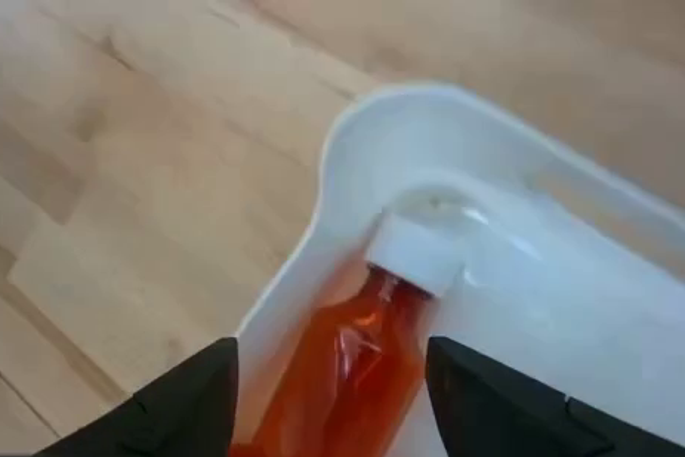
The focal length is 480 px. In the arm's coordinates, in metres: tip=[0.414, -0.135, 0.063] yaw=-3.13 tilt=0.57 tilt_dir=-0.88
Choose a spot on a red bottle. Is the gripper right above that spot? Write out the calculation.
Red bottle: pixel (339, 385)
Spot straight below the gripper: (380, 341)
Gap right in the image ≈ -0.013 m
Gap up in the image ≈ -0.015 m
Image right, in the arm's axes = (cos(yaw), sin(yaw)) = (cos(-3.13), sin(-3.13)) = (-1.000, -0.012)
Image up, in the arm's axes = (-sin(yaw), cos(yaw)) = (0.012, -1.000)
Move = gap right × image right + gap up × image up = -0.013 × (-1.000, -0.012) + (-0.015) × (0.012, -1.000) = (0.013, 0.015) m
New position = tip + move = (0.414, -0.135) + (0.013, 0.015) = (0.427, -0.120) m
Length of the move = √(0.013² + 0.015²) = 0.01985 m
Lined up (within 0.02 m)? 0.01985 < 0.02, so yes
